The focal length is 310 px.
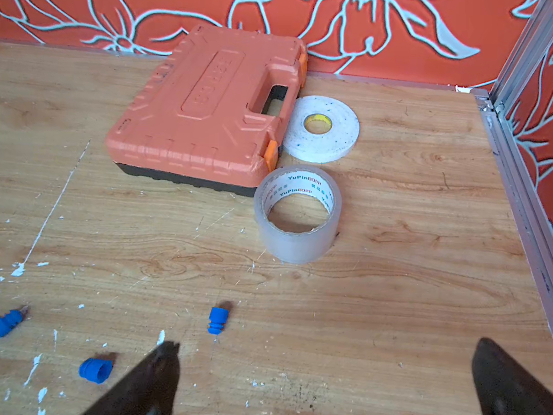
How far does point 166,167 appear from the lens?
0.38 m

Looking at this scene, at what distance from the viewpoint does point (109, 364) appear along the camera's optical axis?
306mm

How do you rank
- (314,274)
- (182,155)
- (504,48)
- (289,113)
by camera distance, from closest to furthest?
1. (314,274)
2. (182,155)
3. (289,113)
4. (504,48)

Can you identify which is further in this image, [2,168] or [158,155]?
[2,168]

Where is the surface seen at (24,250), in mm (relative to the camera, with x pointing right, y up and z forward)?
(-262, -40, 382)

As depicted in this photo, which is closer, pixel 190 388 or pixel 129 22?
pixel 190 388

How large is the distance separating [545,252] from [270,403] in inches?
14.69

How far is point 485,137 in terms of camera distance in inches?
16.68

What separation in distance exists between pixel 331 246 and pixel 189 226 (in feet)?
0.54

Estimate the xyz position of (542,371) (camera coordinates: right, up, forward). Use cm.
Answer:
(25.1, -14.5, 26.5)

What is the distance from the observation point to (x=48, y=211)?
40.7 centimetres

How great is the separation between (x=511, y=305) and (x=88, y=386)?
405 mm

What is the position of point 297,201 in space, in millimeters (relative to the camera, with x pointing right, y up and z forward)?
(29, 8, 388)

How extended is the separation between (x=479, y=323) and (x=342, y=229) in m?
0.17

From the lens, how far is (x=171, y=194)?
41.0 cm

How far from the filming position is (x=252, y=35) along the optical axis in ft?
1.63

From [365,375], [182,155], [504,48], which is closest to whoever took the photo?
[365,375]

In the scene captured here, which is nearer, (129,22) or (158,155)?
(158,155)

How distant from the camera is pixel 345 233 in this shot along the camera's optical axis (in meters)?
0.36

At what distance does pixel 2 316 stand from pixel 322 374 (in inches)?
11.51

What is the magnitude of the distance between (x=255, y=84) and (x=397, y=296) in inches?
12.26

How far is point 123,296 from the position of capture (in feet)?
1.13

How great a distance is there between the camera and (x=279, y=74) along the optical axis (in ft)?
1.49
